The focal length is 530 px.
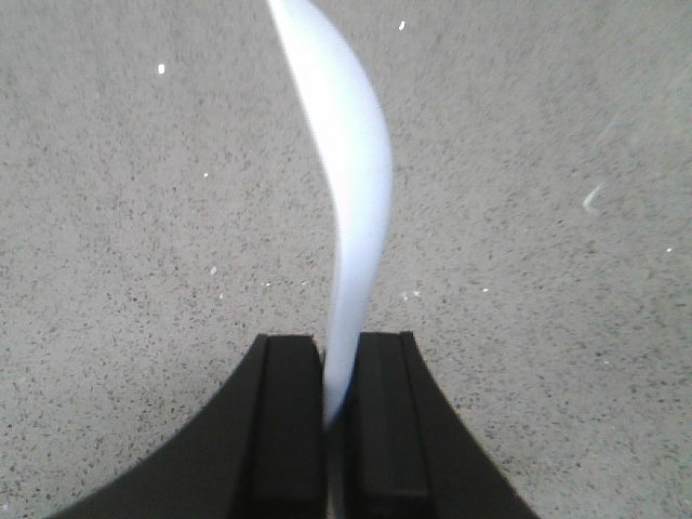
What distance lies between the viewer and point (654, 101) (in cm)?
43.5

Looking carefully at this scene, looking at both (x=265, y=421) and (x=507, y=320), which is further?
(x=507, y=320)

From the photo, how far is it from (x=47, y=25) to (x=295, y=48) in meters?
0.455

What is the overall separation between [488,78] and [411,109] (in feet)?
0.244

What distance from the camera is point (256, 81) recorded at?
0.433m

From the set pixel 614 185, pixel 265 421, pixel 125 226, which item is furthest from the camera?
pixel 614 185

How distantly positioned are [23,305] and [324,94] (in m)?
0.313

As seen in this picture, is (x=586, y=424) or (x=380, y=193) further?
(x=586, y=424)

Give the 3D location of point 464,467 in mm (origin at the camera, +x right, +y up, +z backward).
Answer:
(18, -32, -75)

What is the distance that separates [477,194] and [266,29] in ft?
0.762

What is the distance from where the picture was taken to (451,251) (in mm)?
362

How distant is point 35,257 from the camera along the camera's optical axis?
0.350 meters

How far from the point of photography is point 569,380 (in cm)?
32.1

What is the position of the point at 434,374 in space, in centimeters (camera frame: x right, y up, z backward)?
(6.0, -8.2, -32.1)

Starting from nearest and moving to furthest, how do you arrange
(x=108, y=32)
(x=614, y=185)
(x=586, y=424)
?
(x=586, y=424), (x=614, y=185), (x=108, y=32)

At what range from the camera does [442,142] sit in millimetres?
409

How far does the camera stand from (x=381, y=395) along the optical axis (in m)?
0.093

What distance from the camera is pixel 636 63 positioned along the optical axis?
1.493 feet

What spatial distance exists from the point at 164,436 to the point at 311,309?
0.110 metres

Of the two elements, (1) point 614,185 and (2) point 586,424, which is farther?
(1) point 614,185

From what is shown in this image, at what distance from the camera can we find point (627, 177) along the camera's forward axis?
39.6 cm

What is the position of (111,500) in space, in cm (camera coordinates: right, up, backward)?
(-2.6, -3.1, -6.4)

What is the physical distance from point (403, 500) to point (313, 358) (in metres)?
0.038
